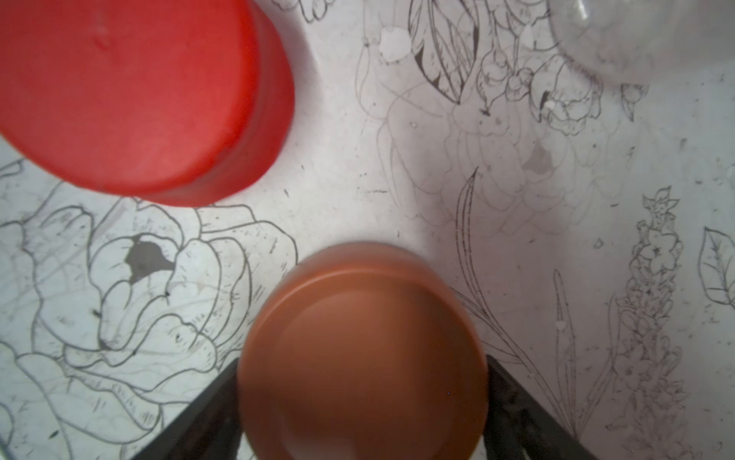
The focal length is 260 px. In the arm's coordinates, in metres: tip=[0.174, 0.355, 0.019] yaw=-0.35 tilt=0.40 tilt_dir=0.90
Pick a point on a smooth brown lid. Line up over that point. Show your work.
Smooth brown lid: pixel (364, 354)
Going straight down, the gripper lands at: (362, 373)
Offset right in the picture ≈ 0.000 m
Offset up in the picture ≈ 0.012 m
Picture right, in the arm's axes = (cos(yaw), sin(yaw)) = (cos(-0.35), sin(-0.35)) = (0.939, -0.343)
Picture up, in the arm's axes = (-sin(yaw), cos(yaw)) = (0.343, 0.939)
Move = offset right × picture right + offset up × picture up = 0.000 × (0.939, -0.343) + 0.012 × (0.343, 0.939) = (0.004, 0.011) m
New position = tip + move = (0.174, 0.355) + (0.004, 0.011) = (0.178, 0.366) m
Length of the move = √(0.004² + 0.011²) = 0.012 m
Lined up before the move (within 0.02 m)? 0.012 < 0.02, so yes
